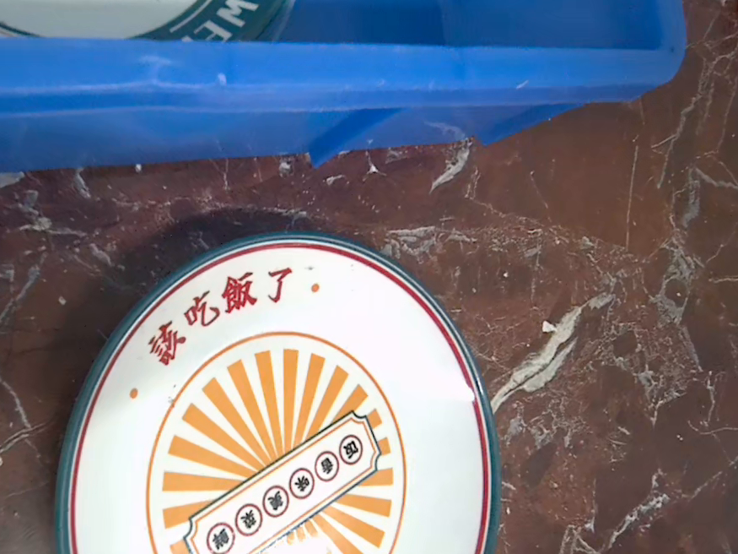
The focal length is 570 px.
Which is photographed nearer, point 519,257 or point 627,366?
point 519,257

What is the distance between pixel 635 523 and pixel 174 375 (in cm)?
29.6

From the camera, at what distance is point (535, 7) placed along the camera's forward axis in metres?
0.28

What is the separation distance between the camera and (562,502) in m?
0.34

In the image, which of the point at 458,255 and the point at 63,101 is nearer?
the point at 63,101

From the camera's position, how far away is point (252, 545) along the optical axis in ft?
0.74

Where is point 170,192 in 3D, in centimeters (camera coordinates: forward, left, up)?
(23.1, 8.3, 3.3)

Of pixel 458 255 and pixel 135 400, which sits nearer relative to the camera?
pixel 135 400

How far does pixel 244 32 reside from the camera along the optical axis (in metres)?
0.21

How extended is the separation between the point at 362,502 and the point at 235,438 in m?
0.07

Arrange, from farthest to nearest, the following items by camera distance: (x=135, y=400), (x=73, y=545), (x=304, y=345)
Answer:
1. (x=304, y=345)
2. (x=135, y=400)
3. (x=73, y=545)

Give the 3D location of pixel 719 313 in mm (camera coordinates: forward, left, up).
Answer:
(442, -215, -27)

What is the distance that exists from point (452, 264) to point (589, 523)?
16.2 cm

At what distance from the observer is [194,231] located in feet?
0.77

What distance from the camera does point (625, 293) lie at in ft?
1.28

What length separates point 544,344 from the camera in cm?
34.7

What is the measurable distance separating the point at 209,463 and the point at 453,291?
15.4cm

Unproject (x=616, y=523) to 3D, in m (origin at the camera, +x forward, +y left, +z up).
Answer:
(0.364, -0.136, -0.135)

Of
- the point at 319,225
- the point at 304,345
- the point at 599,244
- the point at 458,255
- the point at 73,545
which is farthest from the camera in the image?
the point at 599,244

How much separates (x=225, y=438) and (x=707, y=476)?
0.33 metres

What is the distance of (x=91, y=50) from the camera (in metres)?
0.12

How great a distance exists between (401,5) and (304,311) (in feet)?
0.49

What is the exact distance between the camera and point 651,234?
1.348ft
